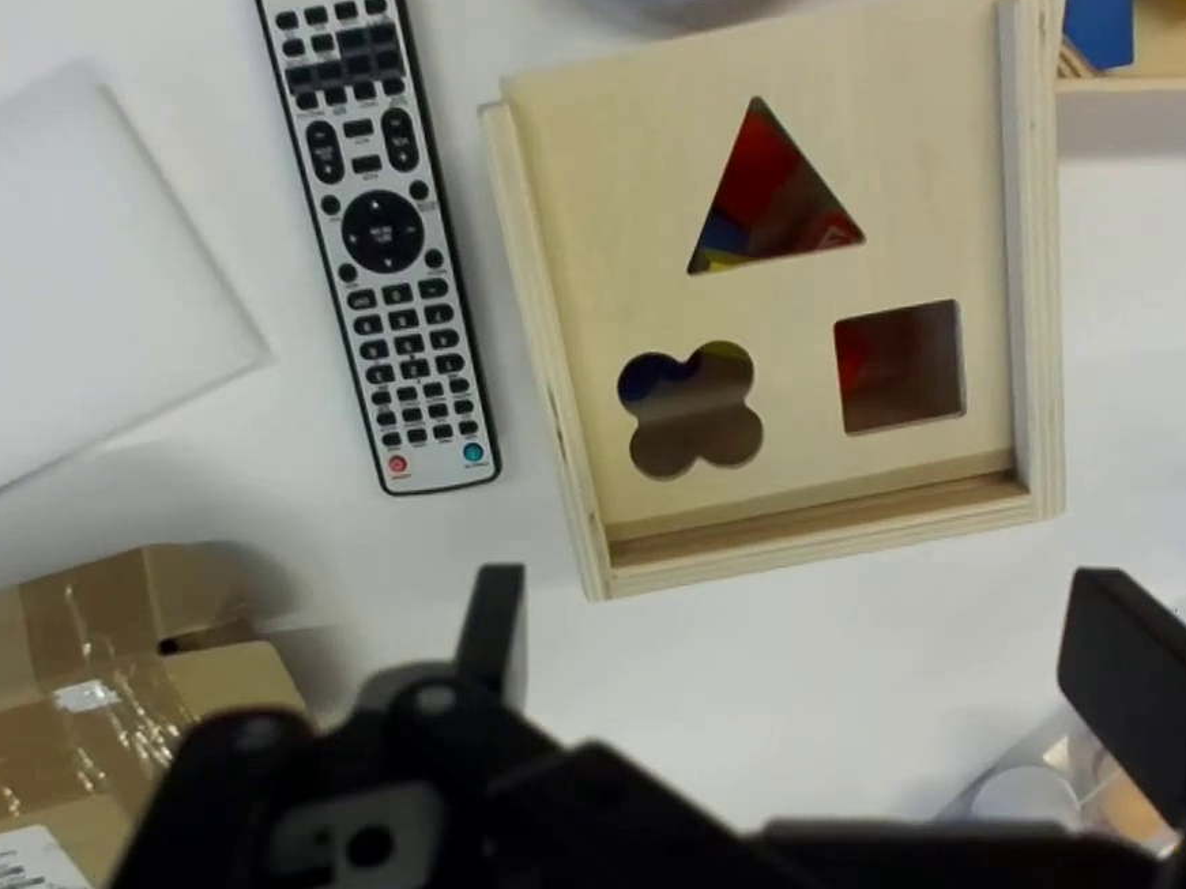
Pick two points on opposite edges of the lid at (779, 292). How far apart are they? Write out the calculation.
Real size ~ 14.0 cm
Edges: (528, 339), (1057, 242)
Size in the image = sqrt((1057 - 528)**2 + (339 - 242)**2) = 538 px
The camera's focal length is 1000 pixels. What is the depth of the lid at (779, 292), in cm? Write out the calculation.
Distance from the camera = focal length * real size / size in the image = 1000 * 14.0 / 538 = 26.0 cm
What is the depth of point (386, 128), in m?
0.356
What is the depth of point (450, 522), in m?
0.436
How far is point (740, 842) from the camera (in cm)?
8.5
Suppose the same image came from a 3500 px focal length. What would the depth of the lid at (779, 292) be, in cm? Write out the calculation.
Distance from the camera = focal length * real size / size in the image = 3500 * 14.0 / 538 = 91.1 cm
